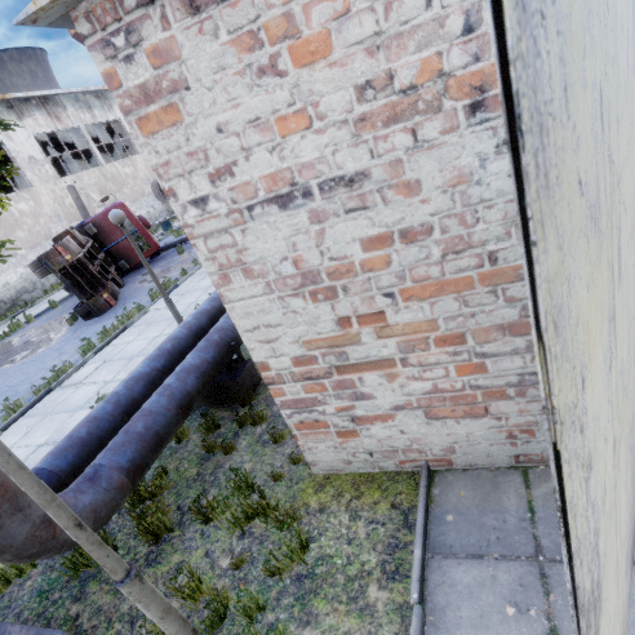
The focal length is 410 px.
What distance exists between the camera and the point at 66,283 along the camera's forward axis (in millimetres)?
15223

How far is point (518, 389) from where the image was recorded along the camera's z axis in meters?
3.74

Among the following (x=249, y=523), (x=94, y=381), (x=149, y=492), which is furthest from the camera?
(x=94, y=381)

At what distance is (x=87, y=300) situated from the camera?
1648 centimetres

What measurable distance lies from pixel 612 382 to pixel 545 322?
103 centimetres

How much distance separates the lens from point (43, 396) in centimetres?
1094

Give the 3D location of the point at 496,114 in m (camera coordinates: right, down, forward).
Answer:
(1.19, -1.34, 2.70)

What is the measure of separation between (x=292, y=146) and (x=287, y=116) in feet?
0.67

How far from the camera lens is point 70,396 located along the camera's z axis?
34.1 ft

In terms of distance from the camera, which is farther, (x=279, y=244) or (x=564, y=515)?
(x=279, y=244)

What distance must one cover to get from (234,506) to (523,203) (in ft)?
18.3

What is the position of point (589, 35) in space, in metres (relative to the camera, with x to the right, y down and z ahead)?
(0.52, -0.54, 0.77)

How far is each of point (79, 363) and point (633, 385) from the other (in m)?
12.8

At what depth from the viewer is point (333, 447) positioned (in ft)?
16.0

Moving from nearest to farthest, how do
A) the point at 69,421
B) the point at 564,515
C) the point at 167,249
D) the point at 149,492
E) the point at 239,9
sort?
1. the point at 564,515
2. the point at 239,9
3. the point at 149,492
4. the point at 69,421
5. the point at 167,249

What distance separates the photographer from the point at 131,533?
555cm

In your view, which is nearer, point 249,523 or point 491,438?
point 491,438

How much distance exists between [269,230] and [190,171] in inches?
31.1

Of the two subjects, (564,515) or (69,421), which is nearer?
(564,515)

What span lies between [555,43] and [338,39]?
2.63 m

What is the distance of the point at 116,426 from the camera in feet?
19.9

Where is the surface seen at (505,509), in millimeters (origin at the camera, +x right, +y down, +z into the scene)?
(1851, 1885, 3888)

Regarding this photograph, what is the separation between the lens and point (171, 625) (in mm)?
3479
